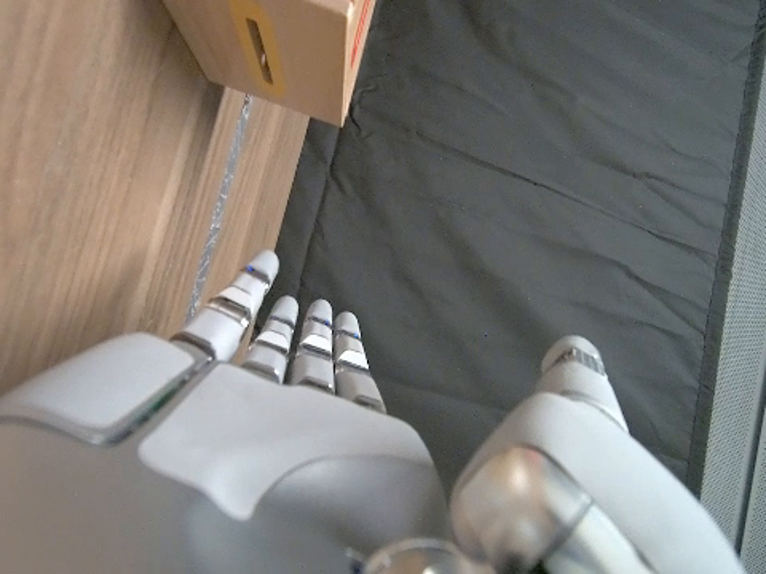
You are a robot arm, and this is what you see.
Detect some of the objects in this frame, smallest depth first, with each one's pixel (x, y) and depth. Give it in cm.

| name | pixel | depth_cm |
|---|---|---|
| brown cardboard box | [304, 56] | 17.0 |
| dark gray fabric sheet | [501, 180] | 62.9 |

